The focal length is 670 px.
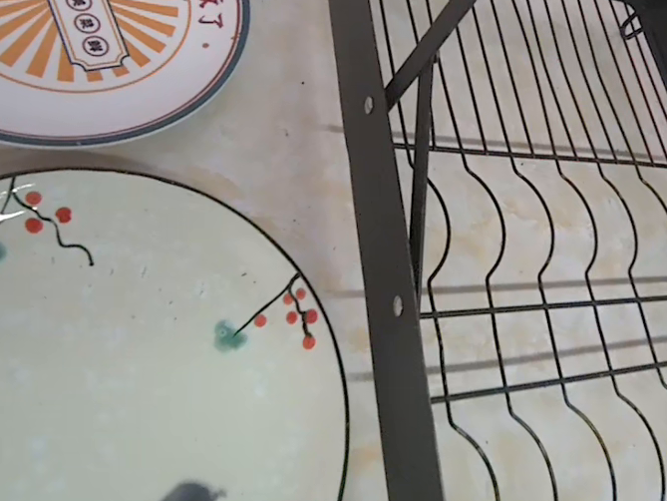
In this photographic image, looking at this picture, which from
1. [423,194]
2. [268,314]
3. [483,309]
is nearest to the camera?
[423,194]

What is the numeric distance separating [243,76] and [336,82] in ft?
0.176

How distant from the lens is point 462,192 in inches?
15.70

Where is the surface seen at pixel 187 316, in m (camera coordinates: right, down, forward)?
(-0.059, 0.024, 0.319)

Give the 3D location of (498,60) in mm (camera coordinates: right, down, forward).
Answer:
(113, -123, 443)

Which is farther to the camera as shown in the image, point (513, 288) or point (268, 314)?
point (513, 288)

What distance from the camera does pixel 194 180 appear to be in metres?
0.351

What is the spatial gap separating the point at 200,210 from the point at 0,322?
0.270 feet

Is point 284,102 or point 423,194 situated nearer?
point 423,194

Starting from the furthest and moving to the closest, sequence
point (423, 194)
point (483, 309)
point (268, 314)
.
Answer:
point (483, 309)
point (268, 314)
point (423, 194)

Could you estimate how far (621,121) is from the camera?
0.463 metres

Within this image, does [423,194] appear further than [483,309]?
No

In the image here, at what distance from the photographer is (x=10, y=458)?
0.286 meters

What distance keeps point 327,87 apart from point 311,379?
0.162 m

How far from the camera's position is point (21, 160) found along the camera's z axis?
1.079 feet

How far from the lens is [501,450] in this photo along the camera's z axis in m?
0.348

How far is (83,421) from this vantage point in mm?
297

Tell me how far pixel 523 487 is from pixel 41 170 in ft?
0.855

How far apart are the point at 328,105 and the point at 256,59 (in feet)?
0.152

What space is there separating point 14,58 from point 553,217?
300 mm

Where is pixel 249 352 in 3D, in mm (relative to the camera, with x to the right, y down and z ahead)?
(-33, 40, 321)

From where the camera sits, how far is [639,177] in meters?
0.447

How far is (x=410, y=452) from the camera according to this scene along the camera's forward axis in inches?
11.09
